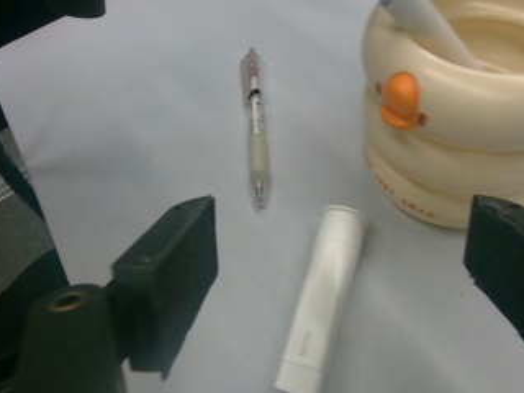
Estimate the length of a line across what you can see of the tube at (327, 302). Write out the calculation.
True size ~ 2.1 cm
Opposite edges: (300, 295), (343, 306)
Size in the image = sqrt((343 - 300)**2 + (306 - 295)**2) = 44 px
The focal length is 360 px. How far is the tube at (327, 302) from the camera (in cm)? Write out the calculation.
Depth = focal length * true size / size in the image = 360 * 2.1 / 44 = 17.2 cm
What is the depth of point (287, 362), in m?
0.152
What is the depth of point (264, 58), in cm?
29.1
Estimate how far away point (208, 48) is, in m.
0.306
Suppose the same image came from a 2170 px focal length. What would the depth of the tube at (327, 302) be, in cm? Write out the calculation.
Depth = focal length * true size / size in the image = 2170 * 2.1 / 44 = 103.6 cm
